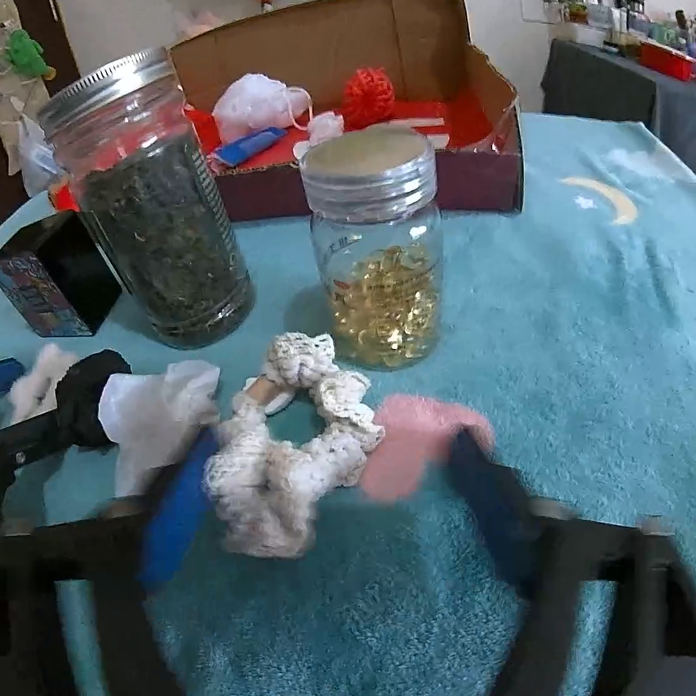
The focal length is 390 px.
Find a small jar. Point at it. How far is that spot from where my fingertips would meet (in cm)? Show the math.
Where the fingertips would meet: pixel (335, 436), depth ≈ 12.9 cm
Small jar: pixel (368, 181), depth ≈ 9.4 cm
Forward = object depth − fingertip depth = 9.4 − 12.9 = -3.5 cm
Right of the fingertips ≈ 0.8 cm
Down from the fingertips ≈ -7.5 cm
Distance = √(forward² + right² + down²) = √((-3.5)² + 0.8² + (-7.5)²) = 8.3 cm
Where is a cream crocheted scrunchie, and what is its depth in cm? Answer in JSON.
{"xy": [265, 485], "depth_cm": 9.8}
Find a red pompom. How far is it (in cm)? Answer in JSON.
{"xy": [368, 94], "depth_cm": 30.6}
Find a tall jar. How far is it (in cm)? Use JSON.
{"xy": [119, 131], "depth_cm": 10.2}
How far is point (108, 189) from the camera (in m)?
0.114
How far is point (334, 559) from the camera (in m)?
0.099
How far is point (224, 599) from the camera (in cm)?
9.4
